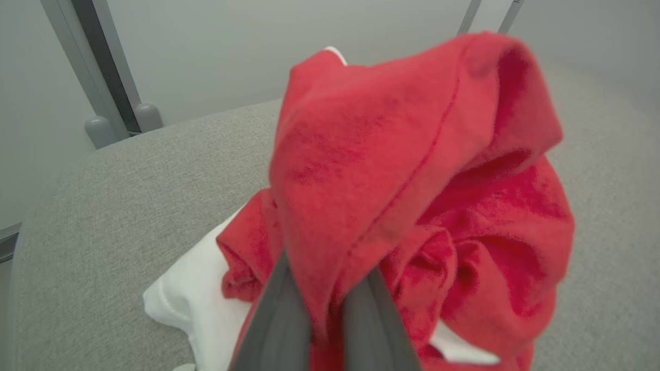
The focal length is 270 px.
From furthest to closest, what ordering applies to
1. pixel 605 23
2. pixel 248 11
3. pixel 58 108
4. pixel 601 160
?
pixel 605 23 → pixel 248 11 → pixel 58 108 → pixel 601 160

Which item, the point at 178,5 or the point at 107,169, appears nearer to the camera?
the point at 107,169

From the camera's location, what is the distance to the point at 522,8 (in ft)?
2.736

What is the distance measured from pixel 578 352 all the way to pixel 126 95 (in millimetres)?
649

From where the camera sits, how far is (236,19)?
488mm

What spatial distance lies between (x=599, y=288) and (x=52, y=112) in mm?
697

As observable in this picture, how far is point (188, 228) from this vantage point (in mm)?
186

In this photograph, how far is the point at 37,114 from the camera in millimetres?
386

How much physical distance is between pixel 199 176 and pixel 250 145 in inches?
2.23

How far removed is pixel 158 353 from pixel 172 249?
0.205ft

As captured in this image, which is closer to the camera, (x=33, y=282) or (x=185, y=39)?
(x=33, y=282)

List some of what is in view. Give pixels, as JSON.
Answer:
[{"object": "red clothing", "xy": [418, 152]}]

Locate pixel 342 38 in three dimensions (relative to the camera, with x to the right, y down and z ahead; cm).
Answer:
(3.1, -37.7, 67.2)

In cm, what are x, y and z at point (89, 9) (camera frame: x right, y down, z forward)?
(-34.5, -25.2, 35.4)

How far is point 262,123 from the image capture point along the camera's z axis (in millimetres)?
290

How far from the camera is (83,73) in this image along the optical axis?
396 mm

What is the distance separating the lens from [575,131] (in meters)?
0.337

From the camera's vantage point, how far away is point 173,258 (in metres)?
0.171
